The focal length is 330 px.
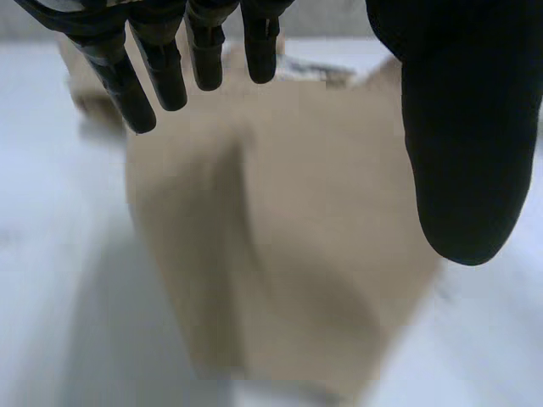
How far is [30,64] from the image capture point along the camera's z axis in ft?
1.877

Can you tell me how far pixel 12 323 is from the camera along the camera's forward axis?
237 millimetres

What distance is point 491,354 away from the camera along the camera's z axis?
0.269 m

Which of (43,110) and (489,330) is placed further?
(43,110)

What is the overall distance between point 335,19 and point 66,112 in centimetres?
58.3

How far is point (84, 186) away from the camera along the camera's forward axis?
0.336 meters

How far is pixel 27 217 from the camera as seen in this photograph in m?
0.300

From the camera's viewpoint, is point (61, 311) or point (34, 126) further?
point (34, 126)

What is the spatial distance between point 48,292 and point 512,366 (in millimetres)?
372

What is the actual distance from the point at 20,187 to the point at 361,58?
2.127 ft

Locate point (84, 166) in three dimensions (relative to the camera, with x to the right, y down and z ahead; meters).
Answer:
(-0.201, -0.043, 0.355)

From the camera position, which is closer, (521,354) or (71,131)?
(521,354)

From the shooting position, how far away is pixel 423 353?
263mm

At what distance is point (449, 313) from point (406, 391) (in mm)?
86

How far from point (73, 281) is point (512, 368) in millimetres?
358

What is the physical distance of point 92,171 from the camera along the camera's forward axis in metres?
0.351

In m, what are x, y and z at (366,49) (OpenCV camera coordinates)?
(0.212, -0.355, 0.749)

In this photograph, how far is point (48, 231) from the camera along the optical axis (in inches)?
11.55

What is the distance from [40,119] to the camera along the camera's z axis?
41.6 cm

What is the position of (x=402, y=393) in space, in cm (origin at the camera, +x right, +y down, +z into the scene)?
(9.4, 13.6, 23.9)

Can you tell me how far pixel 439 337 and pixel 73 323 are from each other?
28.8cm
